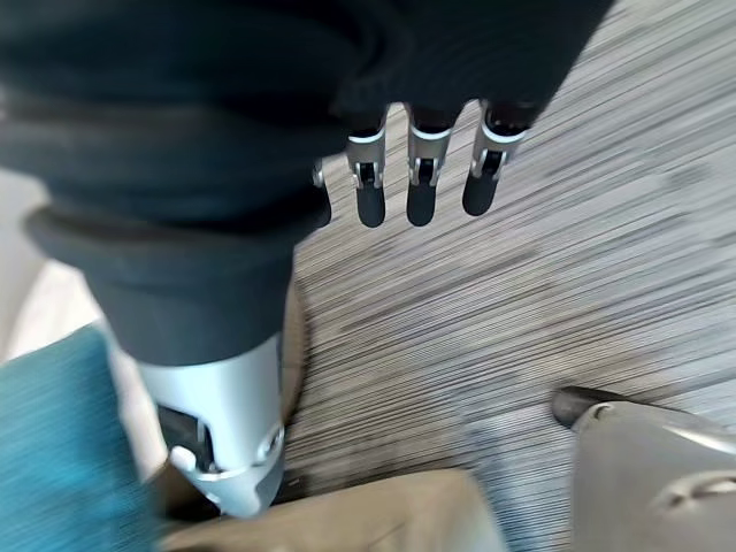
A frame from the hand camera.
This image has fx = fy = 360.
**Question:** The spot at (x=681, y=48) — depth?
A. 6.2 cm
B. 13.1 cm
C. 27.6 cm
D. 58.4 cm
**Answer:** D.

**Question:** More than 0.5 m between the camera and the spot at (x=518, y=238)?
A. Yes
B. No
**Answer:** A.

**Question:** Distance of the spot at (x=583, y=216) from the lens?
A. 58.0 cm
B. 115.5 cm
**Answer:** A.

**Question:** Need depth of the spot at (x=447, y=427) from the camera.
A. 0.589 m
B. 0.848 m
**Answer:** A.

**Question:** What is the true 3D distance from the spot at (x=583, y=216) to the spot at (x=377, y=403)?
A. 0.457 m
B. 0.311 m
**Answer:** A.

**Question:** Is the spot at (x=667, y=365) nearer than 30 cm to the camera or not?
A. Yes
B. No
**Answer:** B.

